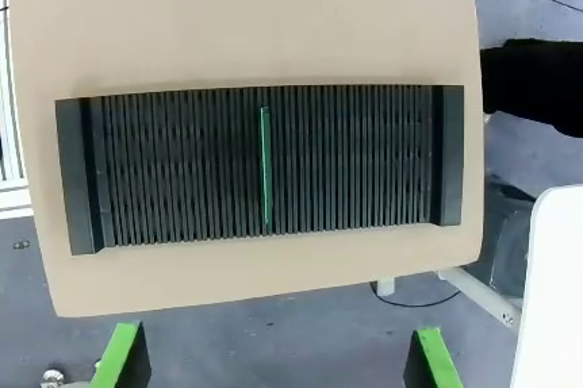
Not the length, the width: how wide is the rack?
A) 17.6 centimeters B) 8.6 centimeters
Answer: A
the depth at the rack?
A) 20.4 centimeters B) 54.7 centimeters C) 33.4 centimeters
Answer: B
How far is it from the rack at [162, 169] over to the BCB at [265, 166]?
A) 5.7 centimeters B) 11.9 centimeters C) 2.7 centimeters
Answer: B
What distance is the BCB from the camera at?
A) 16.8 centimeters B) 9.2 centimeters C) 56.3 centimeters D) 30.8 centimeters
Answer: C
